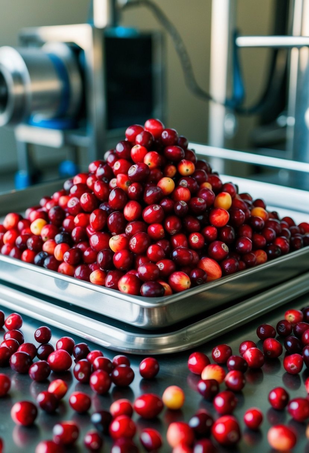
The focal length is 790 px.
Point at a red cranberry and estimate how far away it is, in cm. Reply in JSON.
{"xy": [226, 430], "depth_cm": 42.0}
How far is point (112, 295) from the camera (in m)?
0.510
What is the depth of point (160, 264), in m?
0.549
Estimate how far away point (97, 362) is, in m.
0.482
